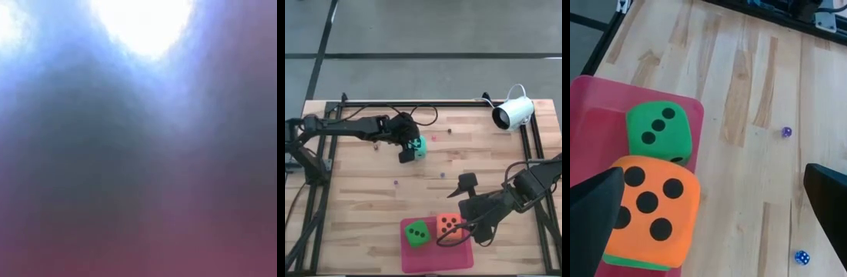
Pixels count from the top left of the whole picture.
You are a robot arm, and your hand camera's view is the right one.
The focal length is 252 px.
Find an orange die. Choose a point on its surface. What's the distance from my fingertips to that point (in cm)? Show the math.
Where the fingertips would meet: at (720, 180), depth ~ 10.9 cm
Orange die: at (650, 208), depth ~ 19.5 cm
Forward = object depth - fingertip depth = 19.5 - 10.9 = 8.6 cm
Right of the fingertips ~ -4.6 cm
Down from the fingertips ~ 3.6 cm
Distance = sqrt(forward**2 + right**2 + down**2) = sqrt(8.6**2 + (-4.6)**2 + 3.6**2) = 10.4 cm
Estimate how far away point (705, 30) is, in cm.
51.7
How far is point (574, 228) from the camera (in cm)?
7.1
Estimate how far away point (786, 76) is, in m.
0.502
